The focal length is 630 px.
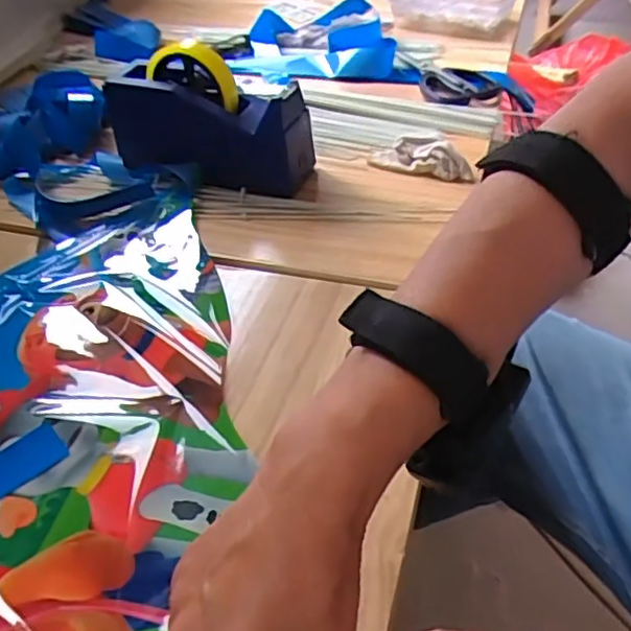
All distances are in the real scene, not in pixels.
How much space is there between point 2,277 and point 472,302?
445mm

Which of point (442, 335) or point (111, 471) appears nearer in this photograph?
point (442, 335)

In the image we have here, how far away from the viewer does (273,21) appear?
909 millimetres

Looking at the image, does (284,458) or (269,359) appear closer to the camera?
(284,458)

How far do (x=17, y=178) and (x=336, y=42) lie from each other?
0.430 m

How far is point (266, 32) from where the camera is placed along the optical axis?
2.890ft

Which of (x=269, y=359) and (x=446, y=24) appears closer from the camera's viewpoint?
(x=269, y=359)

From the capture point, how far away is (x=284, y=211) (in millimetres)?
611

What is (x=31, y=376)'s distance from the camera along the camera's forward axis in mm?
476

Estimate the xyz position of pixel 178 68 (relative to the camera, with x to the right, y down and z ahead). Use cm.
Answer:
(-13.6, -24.4, 62.8)

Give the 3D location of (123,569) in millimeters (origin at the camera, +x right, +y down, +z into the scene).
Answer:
(-110, 146, 363)

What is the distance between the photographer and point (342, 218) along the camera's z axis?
598mm

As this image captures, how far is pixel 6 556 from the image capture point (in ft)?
1.224

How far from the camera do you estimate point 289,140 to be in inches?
23.46

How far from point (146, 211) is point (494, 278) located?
44.8 centimetres

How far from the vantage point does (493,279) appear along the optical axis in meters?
0.262

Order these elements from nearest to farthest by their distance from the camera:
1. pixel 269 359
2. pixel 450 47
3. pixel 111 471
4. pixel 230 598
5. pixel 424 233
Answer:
pixel 230 598, pixel 111 471, pixel 269 359, pixel 424 233, pixel 450 47

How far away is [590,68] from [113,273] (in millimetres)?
1221

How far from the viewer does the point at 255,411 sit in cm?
44.1

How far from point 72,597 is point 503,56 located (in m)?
0.795

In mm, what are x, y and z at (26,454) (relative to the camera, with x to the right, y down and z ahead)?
(-193, 93, 424)

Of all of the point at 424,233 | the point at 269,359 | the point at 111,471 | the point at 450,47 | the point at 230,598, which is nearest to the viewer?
the point at 230,598

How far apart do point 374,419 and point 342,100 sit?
0.587m
